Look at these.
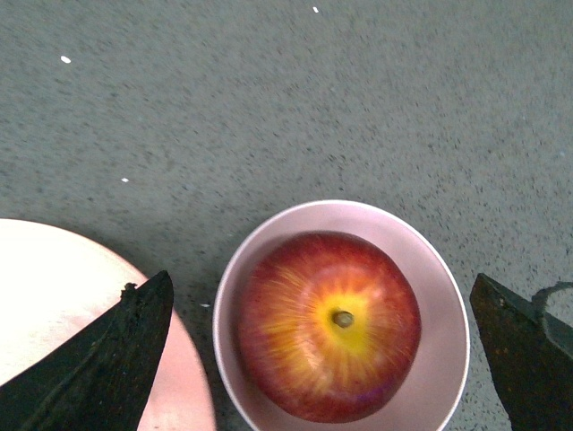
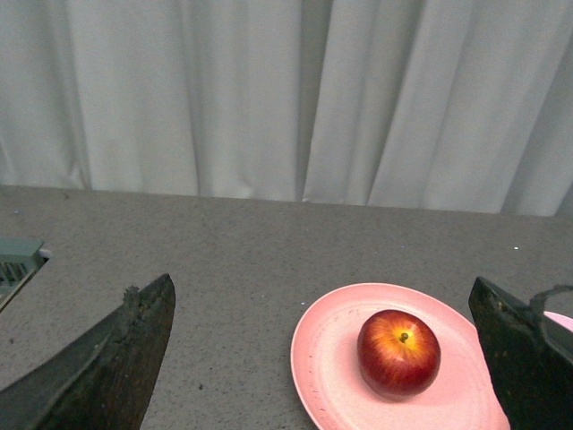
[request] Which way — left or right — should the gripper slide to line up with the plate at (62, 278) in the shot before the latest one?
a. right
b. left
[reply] b.
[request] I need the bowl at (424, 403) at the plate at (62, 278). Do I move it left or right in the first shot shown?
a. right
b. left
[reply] b.
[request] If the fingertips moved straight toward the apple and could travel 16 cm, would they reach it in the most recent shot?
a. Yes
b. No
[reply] b.
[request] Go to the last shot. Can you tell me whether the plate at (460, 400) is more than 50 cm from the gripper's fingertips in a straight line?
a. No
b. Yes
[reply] a.
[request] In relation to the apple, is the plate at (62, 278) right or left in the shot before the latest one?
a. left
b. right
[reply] a.
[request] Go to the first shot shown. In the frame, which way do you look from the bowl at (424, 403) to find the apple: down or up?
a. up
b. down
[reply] a.
